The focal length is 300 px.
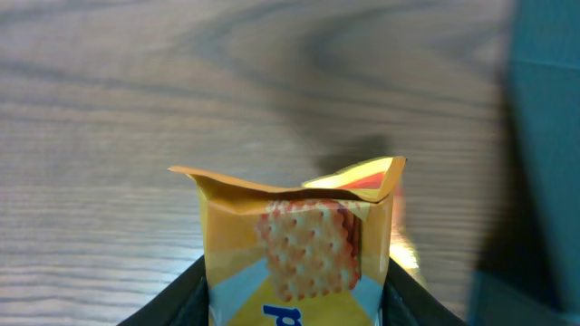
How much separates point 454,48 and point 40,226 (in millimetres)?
349

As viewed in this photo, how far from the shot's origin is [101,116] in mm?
225

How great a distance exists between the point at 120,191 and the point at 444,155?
251 mm

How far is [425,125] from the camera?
22.6 centimetres

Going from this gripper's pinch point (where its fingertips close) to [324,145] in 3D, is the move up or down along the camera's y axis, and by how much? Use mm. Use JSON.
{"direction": "up", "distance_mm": 48}

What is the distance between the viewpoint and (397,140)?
0.743ft

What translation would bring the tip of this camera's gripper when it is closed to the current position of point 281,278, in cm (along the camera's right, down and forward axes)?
(-0.2, -0.5, -2.3)

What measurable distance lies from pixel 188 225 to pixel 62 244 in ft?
0.33

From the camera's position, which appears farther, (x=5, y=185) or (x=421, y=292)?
(x=5, y=185)

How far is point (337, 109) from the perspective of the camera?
0.742 ft

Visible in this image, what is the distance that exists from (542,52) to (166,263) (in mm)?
335

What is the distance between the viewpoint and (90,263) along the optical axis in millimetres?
225

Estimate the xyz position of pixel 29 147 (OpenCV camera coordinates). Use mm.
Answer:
(-203, -13, 225)

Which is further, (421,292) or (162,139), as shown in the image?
(162,139)

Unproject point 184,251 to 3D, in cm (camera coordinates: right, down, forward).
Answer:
(-8.3, 6.8, 22.5)

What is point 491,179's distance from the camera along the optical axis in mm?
227

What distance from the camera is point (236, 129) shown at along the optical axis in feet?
0.74

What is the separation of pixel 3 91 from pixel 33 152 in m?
0.05

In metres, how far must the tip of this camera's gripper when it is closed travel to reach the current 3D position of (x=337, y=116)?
0.15

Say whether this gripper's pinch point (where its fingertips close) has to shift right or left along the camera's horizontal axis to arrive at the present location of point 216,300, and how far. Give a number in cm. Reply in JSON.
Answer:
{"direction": "left", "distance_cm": 1.9}

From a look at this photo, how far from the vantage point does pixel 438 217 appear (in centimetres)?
22.6

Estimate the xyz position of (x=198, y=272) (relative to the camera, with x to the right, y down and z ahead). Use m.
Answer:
(-0.024, 0.028, 0.077)

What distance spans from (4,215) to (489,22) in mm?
404

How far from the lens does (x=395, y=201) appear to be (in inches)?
8.90

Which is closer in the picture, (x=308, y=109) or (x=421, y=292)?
(x=421, y=292)
